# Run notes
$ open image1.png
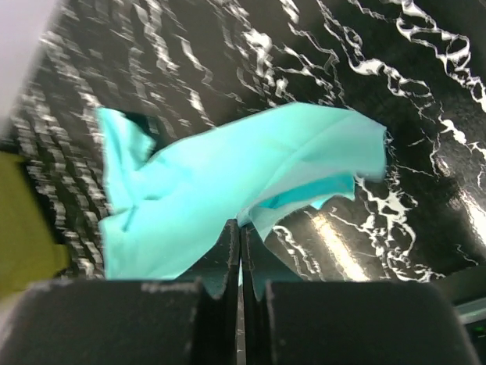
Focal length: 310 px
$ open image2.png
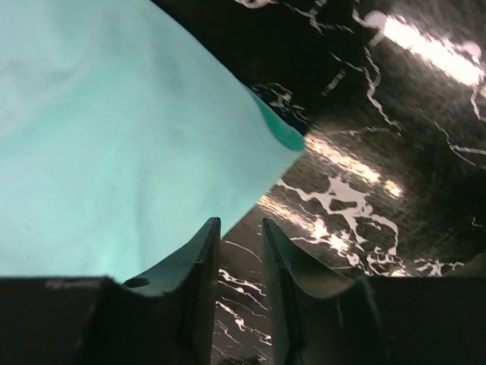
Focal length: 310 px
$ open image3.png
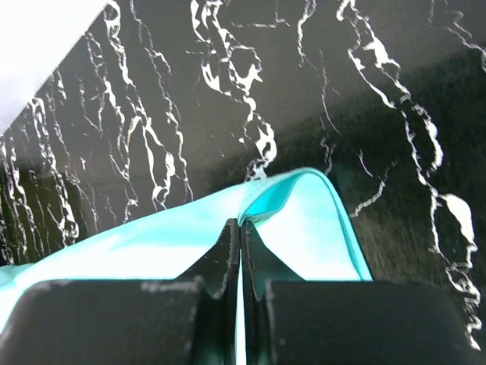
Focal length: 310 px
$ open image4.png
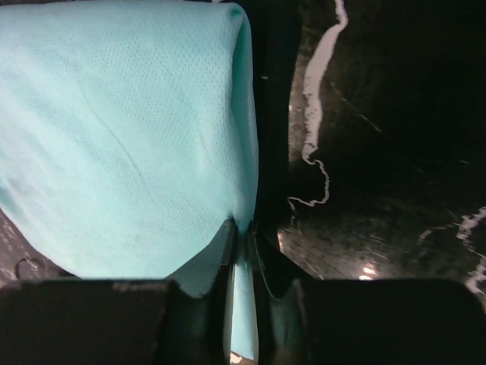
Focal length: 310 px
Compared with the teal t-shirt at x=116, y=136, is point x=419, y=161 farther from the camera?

No.

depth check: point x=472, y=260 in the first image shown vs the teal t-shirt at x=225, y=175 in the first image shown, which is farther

The teal t-shirt at x=225, y=175 in the first image shown.

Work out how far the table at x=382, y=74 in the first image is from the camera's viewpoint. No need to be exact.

About 32 centimeters.

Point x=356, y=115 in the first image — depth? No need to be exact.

About 34 centimeters.

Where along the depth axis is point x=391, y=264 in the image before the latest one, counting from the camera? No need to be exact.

About 18 centimeters.

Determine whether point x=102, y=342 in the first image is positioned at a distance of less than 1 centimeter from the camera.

No.

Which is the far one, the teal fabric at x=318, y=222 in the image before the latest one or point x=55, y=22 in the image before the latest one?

Point x=55, y=22 in the image before the latest one.

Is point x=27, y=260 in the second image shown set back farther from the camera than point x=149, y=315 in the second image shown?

Yes.

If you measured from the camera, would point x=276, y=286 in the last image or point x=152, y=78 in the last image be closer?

Point x=276, y=286 in the last image.

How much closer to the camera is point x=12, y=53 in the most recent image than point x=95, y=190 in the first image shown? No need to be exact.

47 centimeters.

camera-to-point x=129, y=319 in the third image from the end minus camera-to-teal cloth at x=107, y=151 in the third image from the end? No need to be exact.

About -19 centimeters.

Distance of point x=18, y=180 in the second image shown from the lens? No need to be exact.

About 29 centimeters.

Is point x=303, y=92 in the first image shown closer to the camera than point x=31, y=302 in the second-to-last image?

No.

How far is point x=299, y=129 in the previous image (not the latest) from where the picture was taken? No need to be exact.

About 21 centimeters.

